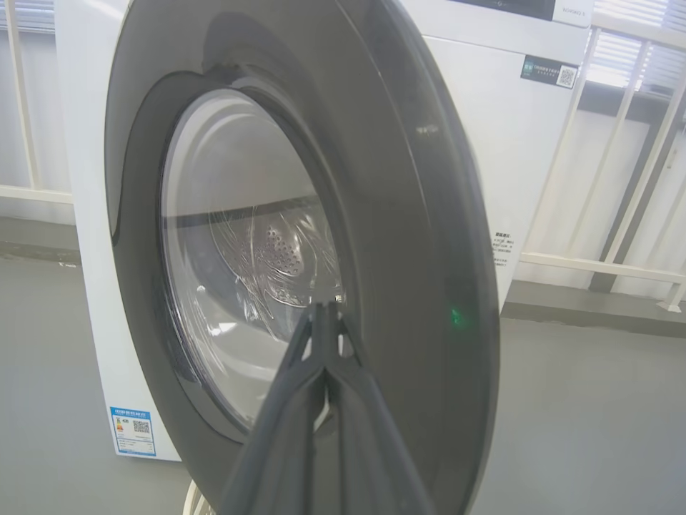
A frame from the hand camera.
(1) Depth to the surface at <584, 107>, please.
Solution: The camera is 1157 mm from the surface at <584, 107>.
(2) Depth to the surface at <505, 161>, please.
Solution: The camera is 426 mm from the surface at <505, 161>.
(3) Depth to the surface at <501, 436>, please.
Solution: The camera is 782 mm from the surface at <501, 436>.
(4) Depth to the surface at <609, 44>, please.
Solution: The camera is 1050 mm from the surface at <609, 44>.
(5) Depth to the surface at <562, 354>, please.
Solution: The camera is 1145 mm from the surface at <562, 354>.
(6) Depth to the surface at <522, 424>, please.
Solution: The camera is 828 mm from the surface at <522, 424>.
